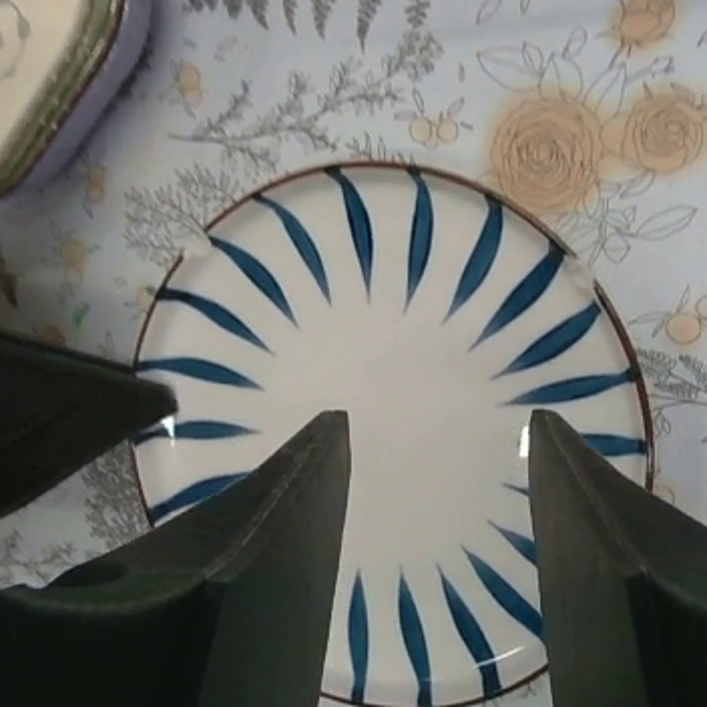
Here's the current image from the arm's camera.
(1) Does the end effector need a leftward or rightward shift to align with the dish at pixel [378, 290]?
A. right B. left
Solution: B.
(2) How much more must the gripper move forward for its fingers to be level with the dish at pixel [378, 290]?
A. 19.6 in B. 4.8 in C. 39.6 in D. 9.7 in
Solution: B.
